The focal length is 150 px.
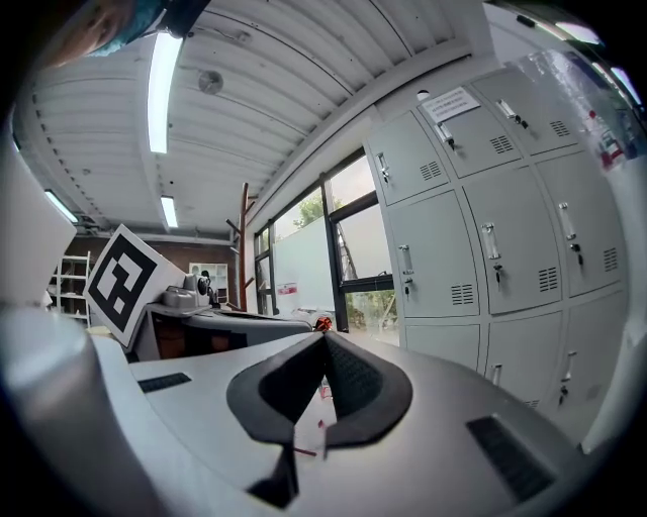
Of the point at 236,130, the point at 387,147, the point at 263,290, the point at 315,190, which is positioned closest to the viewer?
the point at 387,147

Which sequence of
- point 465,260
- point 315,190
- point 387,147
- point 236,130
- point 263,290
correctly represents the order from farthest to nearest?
1. point 263,290
2. point 315,190
3. point 236,130
4. point 387,147
5. point 465,260

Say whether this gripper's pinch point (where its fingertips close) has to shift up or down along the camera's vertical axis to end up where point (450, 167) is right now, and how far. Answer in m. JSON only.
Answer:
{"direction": "up", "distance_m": 0.373}

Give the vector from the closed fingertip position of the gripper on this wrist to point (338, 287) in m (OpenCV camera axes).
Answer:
(0.152, 0.282, 1.563)

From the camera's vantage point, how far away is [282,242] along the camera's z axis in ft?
9.075

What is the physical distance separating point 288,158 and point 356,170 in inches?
39.15

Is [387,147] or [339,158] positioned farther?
[339,158]

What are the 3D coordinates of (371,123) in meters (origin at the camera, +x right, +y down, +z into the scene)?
(0.473, -1.361, 1.227)

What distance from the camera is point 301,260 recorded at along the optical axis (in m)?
2.317

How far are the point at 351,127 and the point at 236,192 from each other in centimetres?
225.0

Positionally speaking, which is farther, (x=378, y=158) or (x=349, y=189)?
(x=349, y=189)

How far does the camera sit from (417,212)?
504 mm

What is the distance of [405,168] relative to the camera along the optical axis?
0.528 m

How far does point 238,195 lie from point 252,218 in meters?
0.684

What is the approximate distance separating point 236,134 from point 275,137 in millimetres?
488

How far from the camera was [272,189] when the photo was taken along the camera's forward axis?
2299 millimetres

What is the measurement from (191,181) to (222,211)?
1131mm

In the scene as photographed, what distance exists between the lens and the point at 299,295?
151.9cm

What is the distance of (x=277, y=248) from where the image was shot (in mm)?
2920

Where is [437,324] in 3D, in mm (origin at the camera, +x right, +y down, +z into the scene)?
(386, 233, 432)

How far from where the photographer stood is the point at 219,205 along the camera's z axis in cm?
273.5

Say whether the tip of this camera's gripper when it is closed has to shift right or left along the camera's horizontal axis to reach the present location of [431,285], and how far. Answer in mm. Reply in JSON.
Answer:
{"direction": "right", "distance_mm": 371}

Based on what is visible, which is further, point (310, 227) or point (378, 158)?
point (310, 227)

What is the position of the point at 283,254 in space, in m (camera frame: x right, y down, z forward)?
(-0.758, -0.040, 2.736)

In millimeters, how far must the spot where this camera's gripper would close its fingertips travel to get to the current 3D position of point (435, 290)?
515

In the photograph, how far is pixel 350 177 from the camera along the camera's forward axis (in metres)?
1.727

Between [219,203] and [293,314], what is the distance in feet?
9.103
